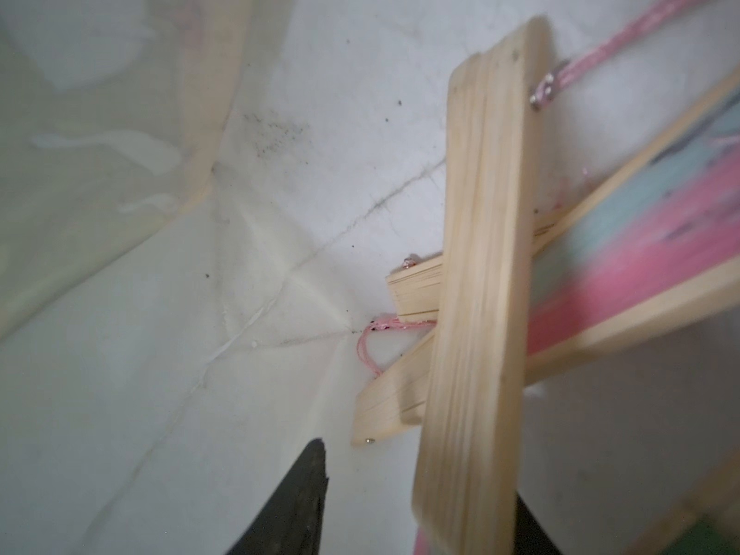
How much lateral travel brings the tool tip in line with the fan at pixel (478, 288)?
right by 2.0 cm

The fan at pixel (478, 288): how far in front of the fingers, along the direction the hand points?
0.6 cm

